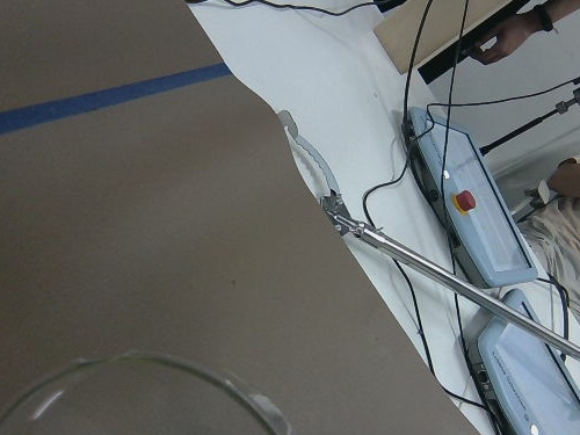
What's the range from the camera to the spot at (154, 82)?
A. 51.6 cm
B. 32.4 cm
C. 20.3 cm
B
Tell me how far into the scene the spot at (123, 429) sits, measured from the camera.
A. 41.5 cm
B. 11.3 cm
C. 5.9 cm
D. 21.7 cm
D
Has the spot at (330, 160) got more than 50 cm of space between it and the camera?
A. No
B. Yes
B
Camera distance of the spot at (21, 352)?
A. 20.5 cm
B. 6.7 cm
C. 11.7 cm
A
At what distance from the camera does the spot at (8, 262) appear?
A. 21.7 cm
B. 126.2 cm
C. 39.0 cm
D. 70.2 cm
A
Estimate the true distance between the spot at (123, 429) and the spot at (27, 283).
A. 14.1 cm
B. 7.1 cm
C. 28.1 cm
B
